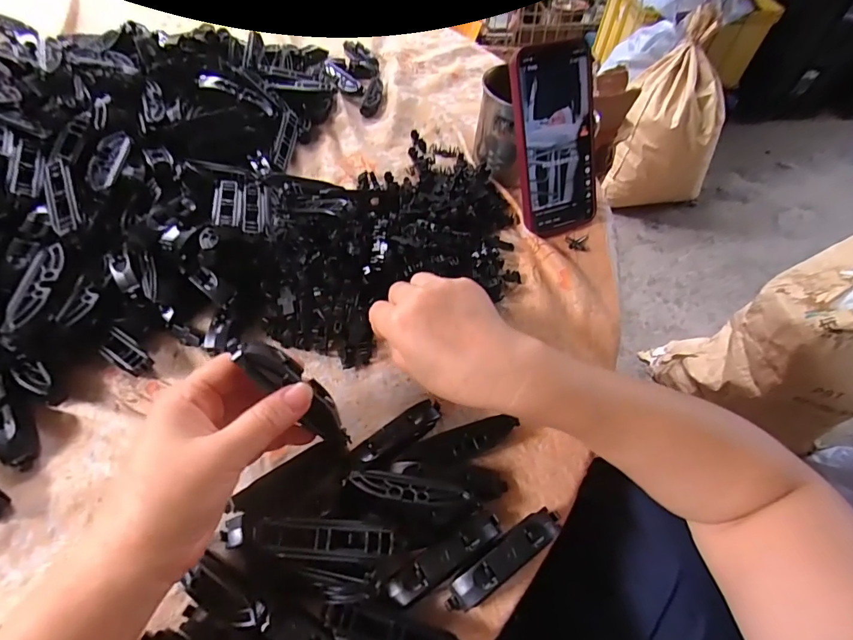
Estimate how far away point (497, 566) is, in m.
0.254
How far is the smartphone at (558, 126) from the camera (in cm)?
40.6
